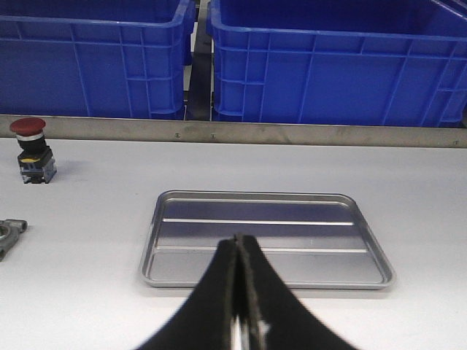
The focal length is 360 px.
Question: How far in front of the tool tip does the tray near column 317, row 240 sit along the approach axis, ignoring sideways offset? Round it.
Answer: 9 inches more.

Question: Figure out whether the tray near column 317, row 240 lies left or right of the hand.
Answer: Pretty sure it's right.

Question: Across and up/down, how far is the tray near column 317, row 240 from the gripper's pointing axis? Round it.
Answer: Move the gripper 3 inches to the right and 5 inches down.

